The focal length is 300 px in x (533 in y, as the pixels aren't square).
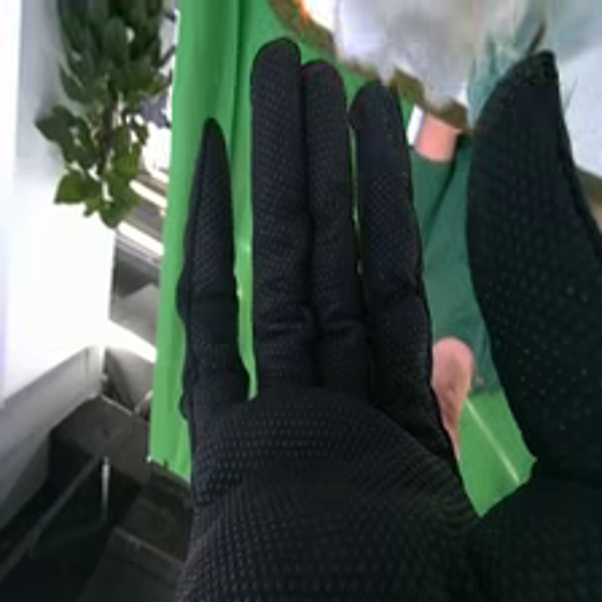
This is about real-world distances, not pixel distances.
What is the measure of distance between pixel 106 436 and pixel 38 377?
1.814 ft

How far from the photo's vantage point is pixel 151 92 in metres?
2.27

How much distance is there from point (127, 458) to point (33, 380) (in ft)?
2.42

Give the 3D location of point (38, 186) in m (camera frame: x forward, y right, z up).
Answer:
(2.041, -1.798, 0.428)

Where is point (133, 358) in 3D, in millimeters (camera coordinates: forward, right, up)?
(2845, -1611, -318)

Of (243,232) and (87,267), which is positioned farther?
(87,267)

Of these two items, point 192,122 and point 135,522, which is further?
point 135,522

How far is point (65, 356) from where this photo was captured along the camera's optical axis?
2450 millimetres

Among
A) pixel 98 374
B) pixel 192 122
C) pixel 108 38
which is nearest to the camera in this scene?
pixel 192 122

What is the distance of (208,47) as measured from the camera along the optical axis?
1.18 metres

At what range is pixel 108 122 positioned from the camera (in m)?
2.20

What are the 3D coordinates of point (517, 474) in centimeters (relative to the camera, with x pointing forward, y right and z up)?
(106.8, 75.8, -35.1)

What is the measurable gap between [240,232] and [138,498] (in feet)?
6.02

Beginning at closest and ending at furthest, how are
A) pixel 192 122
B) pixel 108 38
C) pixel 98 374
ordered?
pixel 192 122, pixel 108 38, pixel 98 374

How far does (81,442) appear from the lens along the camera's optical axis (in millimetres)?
2494

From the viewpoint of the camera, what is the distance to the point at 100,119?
218.2 cm

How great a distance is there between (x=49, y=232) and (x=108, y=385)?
101.9cm

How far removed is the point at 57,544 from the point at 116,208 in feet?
4.54

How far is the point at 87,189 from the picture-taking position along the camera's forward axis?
2.13m

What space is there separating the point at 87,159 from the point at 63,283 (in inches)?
24.65

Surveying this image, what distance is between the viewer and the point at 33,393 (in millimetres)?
2265

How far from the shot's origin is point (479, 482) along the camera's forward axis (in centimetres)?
109.3

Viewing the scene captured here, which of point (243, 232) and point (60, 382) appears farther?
point (60, 382)
